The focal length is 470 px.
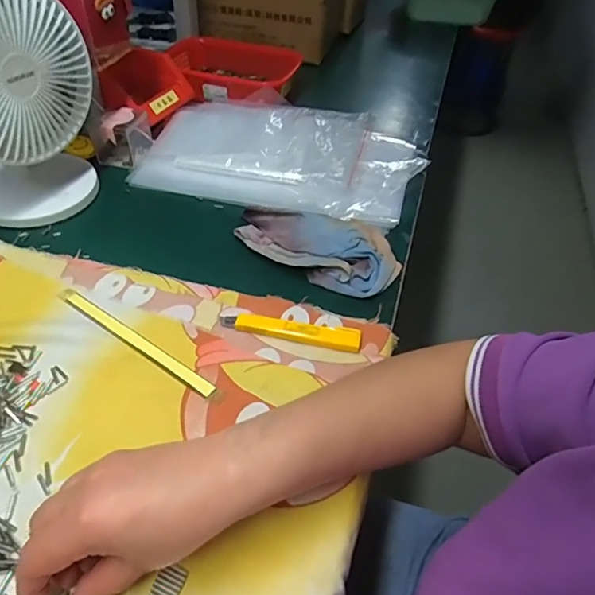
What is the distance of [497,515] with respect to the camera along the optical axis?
29.2 centimetres

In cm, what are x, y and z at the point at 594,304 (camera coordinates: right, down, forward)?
(117.9, 2.6, 191.2)

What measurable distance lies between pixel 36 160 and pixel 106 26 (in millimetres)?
173

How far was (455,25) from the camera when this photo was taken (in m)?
1.078

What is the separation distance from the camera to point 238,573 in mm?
303

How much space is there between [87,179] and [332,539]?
47.7cm

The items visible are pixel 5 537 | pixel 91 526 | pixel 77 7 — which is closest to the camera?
pixel 91 526

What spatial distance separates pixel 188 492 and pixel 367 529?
0.391m

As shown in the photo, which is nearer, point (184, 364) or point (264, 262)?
point (184, 364)

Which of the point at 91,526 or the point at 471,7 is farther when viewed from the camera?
the point at 471,7

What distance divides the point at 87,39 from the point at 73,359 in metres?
0.345

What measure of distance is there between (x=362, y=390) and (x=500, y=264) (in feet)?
5.775

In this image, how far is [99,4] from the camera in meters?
0.497

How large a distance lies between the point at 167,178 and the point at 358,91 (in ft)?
1.907

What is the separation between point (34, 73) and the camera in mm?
449

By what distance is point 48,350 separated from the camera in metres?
0.408

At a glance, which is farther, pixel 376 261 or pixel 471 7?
pixel 471 7

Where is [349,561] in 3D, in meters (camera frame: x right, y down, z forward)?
(0.034, 0.175, 0.318)

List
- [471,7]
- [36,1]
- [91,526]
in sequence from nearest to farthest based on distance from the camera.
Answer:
[91,526]
[36,1]
[471,7]

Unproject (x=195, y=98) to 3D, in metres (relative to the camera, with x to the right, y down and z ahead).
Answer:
(-0.155, -0.302, 0.709)

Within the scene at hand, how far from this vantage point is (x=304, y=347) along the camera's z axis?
1.403 feet

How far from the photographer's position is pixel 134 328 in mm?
429

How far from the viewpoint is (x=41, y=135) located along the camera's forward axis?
48.0 cm
